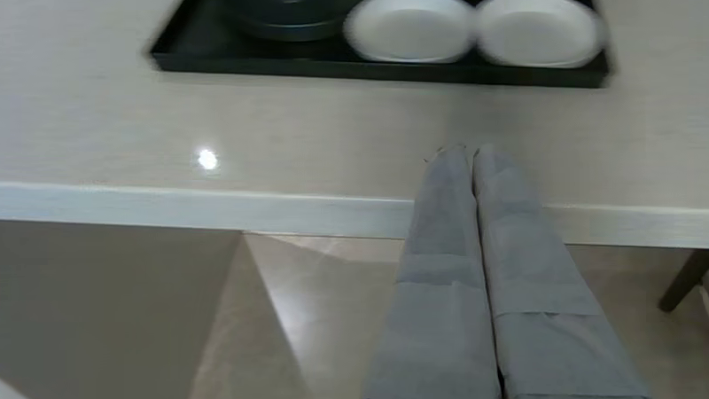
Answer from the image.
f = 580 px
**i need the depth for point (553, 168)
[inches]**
14.6 in

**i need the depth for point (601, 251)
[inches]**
50.6 in

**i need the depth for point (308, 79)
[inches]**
17.8 in

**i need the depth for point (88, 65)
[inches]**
19.1 in

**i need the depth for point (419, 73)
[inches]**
17.1 in

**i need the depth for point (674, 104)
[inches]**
15.9 in

